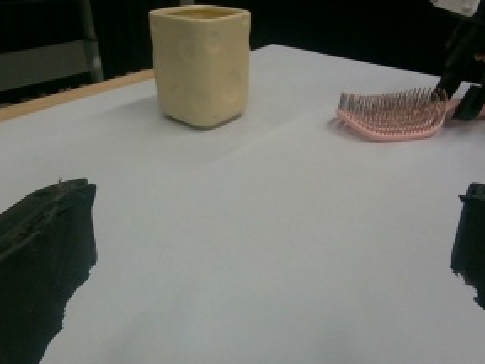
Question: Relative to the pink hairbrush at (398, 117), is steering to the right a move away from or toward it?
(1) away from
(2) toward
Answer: 2

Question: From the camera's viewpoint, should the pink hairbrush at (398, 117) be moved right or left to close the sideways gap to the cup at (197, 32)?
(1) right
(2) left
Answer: 2

